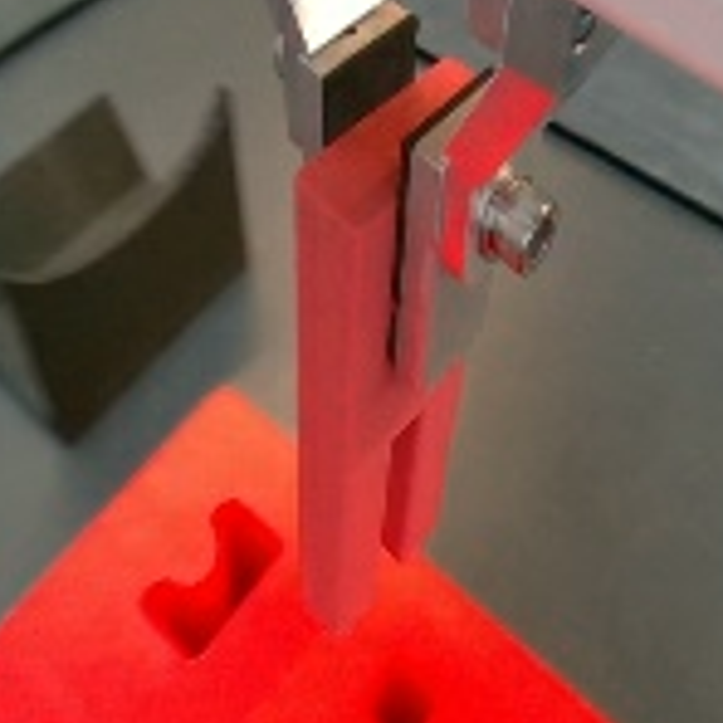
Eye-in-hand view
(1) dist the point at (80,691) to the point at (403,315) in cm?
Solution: 15.1 cm
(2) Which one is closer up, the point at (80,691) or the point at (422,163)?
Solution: the point at (422,163)
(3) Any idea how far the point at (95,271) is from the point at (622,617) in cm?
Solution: 23.5 cm
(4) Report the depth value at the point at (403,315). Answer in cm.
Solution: 13.4 cm
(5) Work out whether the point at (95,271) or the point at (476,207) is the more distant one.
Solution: the point at (95,271)
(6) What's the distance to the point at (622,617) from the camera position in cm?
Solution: 29.1 cm
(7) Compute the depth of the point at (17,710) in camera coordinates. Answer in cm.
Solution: 22.0 cm
